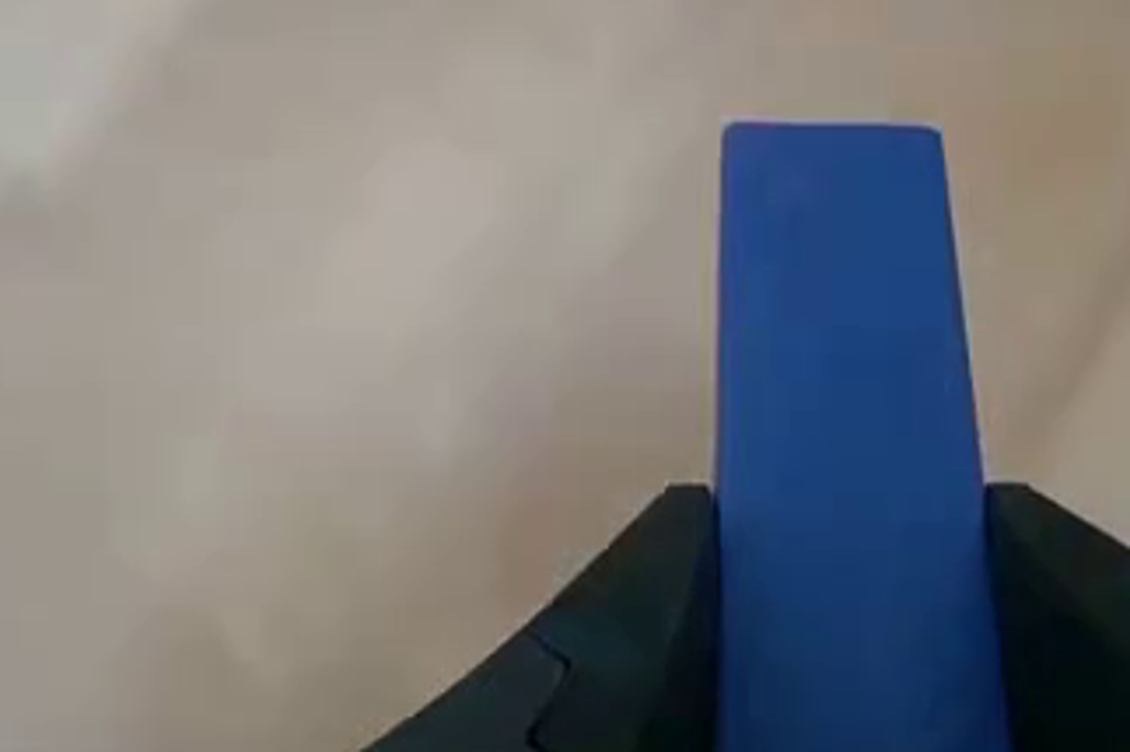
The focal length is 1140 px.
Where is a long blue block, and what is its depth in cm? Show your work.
Location: (834, 410)
Endpoints: (715, 496), (984, 496)
Apparent size = 984 - 715 = 269 px
Actual size ≈ 2.4 cm
Depth = focal length · actual size / apparent size = 1140 · 2.4 / 269 = 10.2 cm
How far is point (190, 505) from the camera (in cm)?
21.6
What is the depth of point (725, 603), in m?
0.096
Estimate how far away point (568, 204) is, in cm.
23.0
